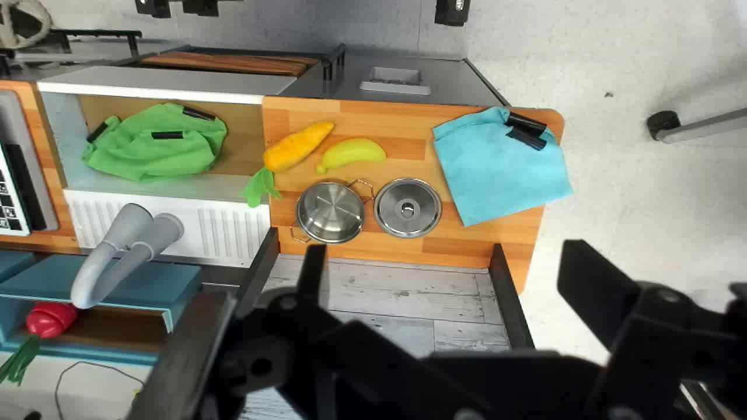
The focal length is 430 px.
### A pointer held at the lid should indicate the faucet. Which way in the image does it aim horizontally, right or left?
Left.

### A curtain drawn sideways across the camera's view hides the faucet sooner than the yellow banana. Was it drawn from the right or left?
Left.

